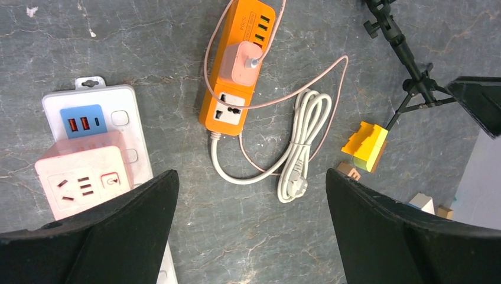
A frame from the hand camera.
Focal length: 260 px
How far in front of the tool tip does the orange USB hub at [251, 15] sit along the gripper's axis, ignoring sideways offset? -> 21.5 cm along the approach axis.
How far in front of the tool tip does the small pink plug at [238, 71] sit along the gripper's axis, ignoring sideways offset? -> 13.7 cm along the approach axis.
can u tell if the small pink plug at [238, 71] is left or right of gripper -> The small pink plug at [238, 71]? left.
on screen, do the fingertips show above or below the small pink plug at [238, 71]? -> In the photo, the fingertips are below the small pink plug at [238, 71].
